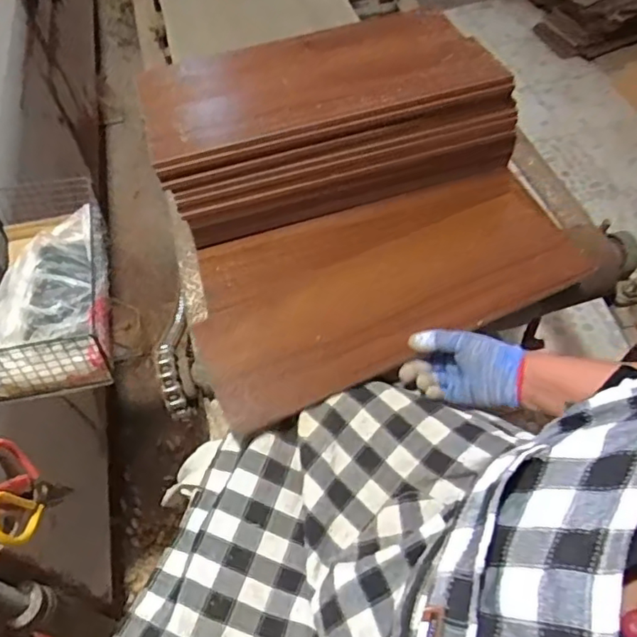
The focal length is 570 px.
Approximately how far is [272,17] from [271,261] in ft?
2.78

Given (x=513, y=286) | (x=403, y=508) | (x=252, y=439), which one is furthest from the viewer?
(x=513, y=286)

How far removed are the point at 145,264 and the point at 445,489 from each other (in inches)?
56.81

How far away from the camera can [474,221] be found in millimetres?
757

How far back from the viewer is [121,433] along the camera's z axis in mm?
1464

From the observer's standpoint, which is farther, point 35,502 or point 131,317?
point 131,317

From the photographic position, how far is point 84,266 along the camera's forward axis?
0.71 meters

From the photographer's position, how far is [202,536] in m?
0.57

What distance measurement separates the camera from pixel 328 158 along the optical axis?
753 millimetres

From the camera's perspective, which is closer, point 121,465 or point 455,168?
point 455,168

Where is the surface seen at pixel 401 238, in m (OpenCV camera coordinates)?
(0.111, -0.107, 0.759)

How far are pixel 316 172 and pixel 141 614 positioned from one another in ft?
1.82

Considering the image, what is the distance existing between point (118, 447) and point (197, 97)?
99.2cm

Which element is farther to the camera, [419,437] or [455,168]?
[455,168]

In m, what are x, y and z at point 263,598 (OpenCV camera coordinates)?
(-0.053, 0.270, 0.546)

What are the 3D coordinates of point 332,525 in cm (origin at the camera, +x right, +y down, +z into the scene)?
(1.4, 20.9, 57.6)

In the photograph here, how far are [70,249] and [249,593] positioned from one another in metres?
0.47

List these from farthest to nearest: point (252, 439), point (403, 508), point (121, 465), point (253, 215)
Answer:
point (121, 465), point (253, 215), point (252, 439), point (403, 508)

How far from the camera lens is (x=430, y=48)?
82.7 centimetres

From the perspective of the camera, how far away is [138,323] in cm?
159.0

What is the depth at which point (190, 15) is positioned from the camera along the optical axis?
133.2 cm

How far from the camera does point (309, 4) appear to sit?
4.377ft

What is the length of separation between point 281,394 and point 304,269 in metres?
0.20
